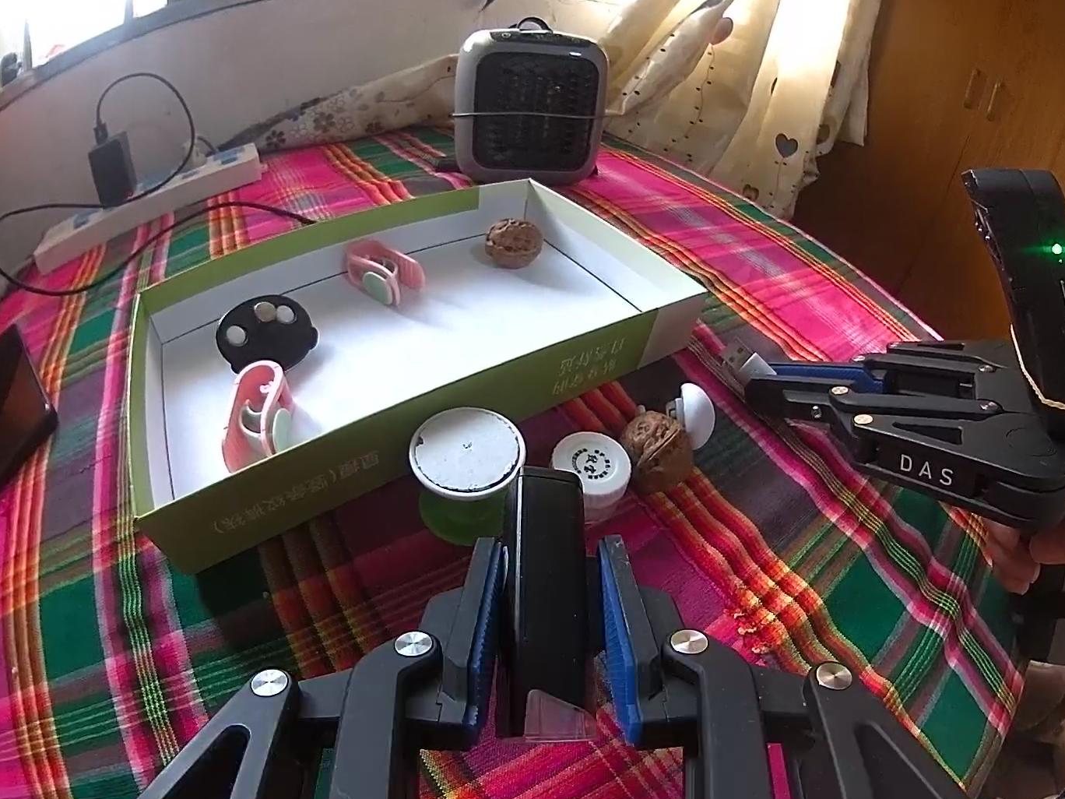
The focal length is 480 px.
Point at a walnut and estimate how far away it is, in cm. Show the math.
Position in the image: (514, 242)
Edge pixels: (485, 243), (543, 243)
Apparent size = 543 - 485 = 58 px
Actual size ≈ 3.2 cm
Depth = focal length × actual size / apparent size = 480 × 3.2 / 58 = 26.5 cm
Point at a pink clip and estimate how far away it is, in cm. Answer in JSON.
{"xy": [259, 421], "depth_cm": 15.3}
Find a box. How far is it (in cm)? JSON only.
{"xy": [354, 389], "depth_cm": 18.6}
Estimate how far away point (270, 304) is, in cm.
17.7
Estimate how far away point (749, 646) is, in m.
0.136
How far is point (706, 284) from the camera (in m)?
0.286
